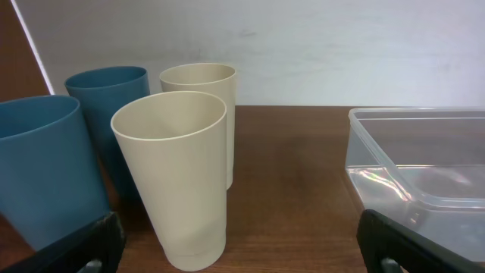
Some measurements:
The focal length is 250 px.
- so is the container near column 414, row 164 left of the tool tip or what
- No
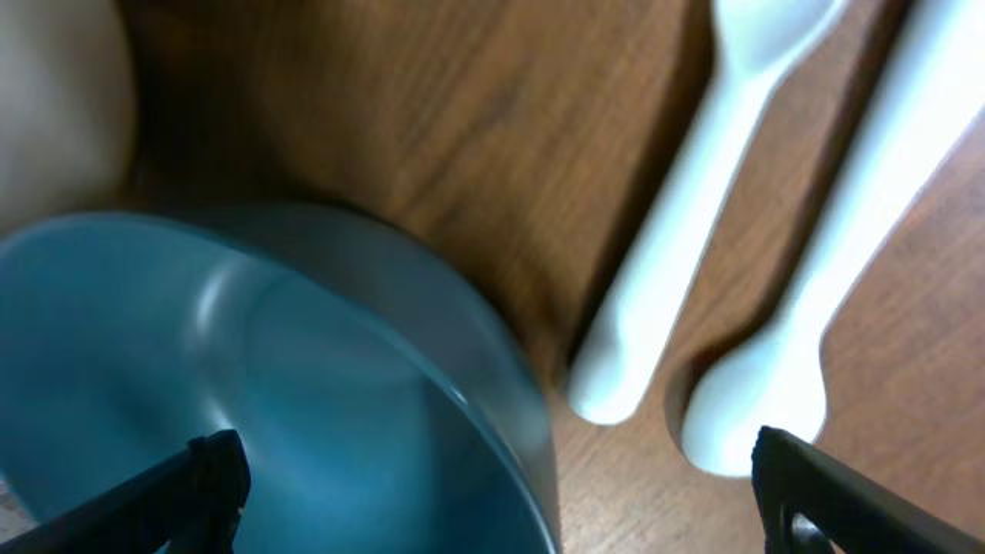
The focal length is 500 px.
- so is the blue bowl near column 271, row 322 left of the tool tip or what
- Yes
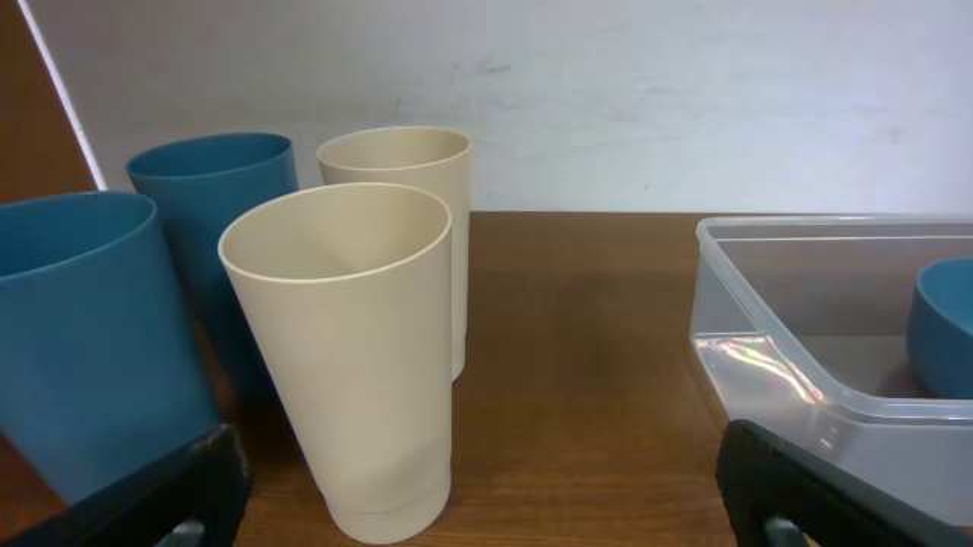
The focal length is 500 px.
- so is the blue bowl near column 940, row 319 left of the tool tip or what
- No
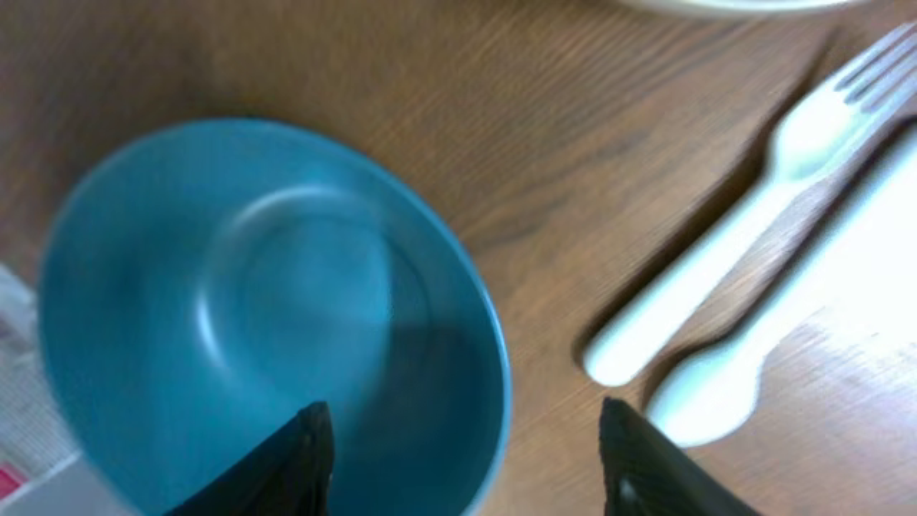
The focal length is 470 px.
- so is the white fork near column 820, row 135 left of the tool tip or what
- No
